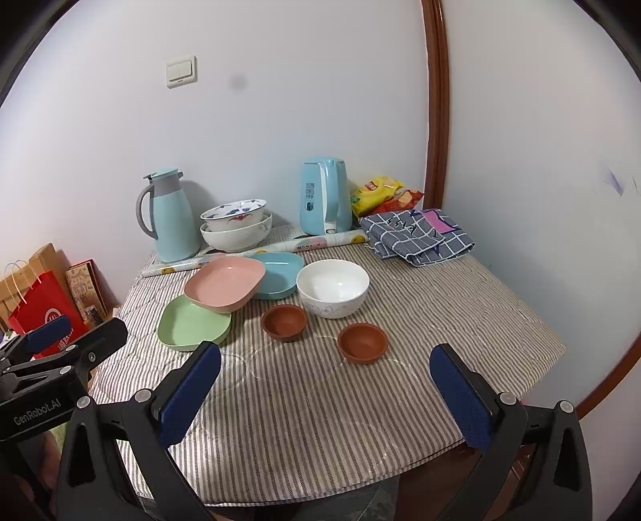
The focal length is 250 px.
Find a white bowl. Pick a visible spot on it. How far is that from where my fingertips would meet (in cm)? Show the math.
Where the fingertips would meet: at (327, 341), depth ≈ 12.9 cm
White bowl: at (332, 286), depth ≈ 45.6 cm
Forward = object depth - fingertip depth = 45.6 - 12.9 = 32.7 cm
Right of the fingertips ≈ 1.2 cm
Down from the fingertips ≈ -1.2 cm
Straight-line distance = √(forward² + right² + down²) = √(32.7² + 1.2² + (-1.2)²) = 32.7 cm
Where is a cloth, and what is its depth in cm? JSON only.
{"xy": [426, 237], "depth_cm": 59.3}
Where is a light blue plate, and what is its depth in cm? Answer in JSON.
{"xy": [281, 266], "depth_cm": 53.6}
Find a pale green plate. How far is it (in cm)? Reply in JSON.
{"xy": [185, 324], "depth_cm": 39.5}
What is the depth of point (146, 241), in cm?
63.6
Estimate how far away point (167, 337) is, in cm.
35.8
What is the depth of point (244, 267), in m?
0.47
